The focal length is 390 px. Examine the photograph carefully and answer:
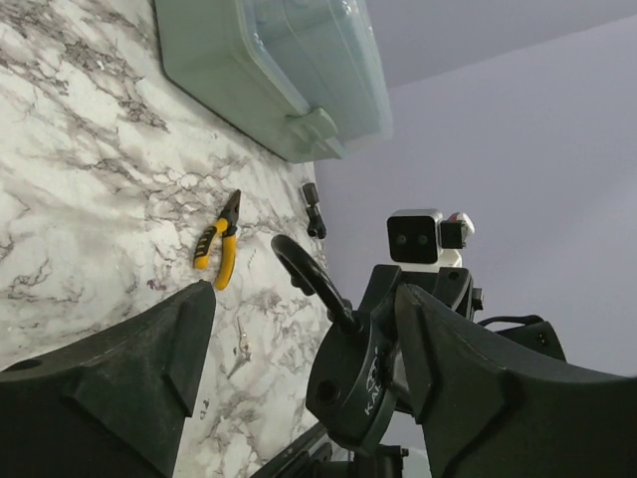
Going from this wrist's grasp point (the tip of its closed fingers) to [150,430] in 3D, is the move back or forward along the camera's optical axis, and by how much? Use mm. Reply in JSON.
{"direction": "back", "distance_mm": 54}

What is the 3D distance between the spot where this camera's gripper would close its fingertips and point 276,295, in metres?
0.461

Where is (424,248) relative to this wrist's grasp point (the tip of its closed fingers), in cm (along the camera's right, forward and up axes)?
(8.9, 16.4, 1.5)

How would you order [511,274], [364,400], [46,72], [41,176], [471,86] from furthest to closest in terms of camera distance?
[471,86] > [511,274] > [46,72] > [41,176] > [364,400]

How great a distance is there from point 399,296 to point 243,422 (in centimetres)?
37.2

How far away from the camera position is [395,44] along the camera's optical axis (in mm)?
850

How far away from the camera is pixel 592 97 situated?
0.823m

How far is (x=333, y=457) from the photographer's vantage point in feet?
2.228

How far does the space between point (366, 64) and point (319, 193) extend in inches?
20.42

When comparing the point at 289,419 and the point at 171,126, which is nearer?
the point at 171,126

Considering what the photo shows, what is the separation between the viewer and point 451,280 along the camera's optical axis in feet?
0.884

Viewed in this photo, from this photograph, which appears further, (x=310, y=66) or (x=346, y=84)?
(x=346, y=84)

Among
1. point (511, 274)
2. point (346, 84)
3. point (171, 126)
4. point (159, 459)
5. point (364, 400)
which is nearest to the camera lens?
point (159, 459)

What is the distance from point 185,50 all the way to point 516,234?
0.719m

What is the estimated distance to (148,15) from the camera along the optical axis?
42.0 cm

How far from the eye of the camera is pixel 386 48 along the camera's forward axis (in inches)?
33.66

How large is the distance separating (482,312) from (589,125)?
454 millimetres

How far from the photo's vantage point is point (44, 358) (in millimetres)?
78

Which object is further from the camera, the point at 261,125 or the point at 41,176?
the point at 261,125

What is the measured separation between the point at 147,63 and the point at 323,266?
573 millimetres

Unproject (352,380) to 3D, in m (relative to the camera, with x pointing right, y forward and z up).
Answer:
(0.015, 0.186, -0.065)

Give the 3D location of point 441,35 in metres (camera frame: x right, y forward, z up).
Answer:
(0.262, 0.847, 0.457)

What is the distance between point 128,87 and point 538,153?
0.807 metres

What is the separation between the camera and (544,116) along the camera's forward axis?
0.848 m

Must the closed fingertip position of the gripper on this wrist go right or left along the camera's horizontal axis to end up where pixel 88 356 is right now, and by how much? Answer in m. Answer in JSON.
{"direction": "left", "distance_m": 0.041}

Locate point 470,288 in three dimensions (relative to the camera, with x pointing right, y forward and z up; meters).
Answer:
(0.101, 0.265, -0.030)

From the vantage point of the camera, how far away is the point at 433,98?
0.936 metres
